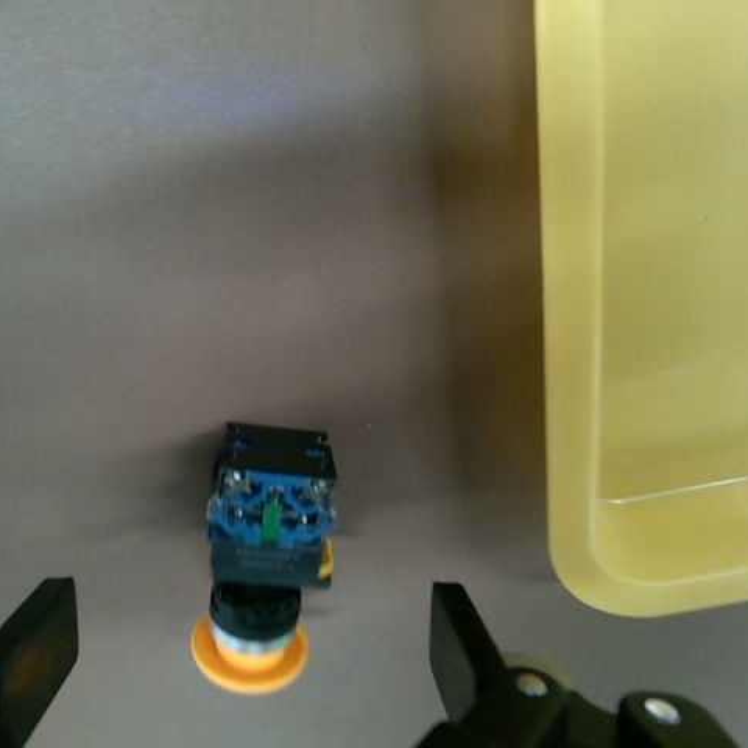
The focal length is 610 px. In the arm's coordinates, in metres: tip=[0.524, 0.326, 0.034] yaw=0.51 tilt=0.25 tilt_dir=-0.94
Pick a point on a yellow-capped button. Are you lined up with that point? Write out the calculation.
Yellow-capped button: pixel (265, 538)
Spot straight below the gripper: (260, 573)
Gap right in the picture ≈ 0.002 m
Gap up in the picture ≈ 0.012 m
Picture right, in the arm's axes = (cos(yaw), sin(yaw)) = (cos(0.51), sin(0.51)) = (0.873, 0.488)
Picture up, in the arm's axes = (-sin(yaw), cos(yaw)) = (-0.488, 0.873)
Move = gap right · picture right + gap up · picture up = 0.002 · (0.873, 0.488) + 0.012 · (-0.488, 0.873) = (-0.004, 0.011) m
Goal = tip + move = (0.524, 0.326) + (-0.004, 0.011) = (0.520, 0.337) m
Length of the move = √((-0.004)² + 0.011²) = 0.012 m
Lined up (within 0.02 m)? 0.012 < 0.02, so yes
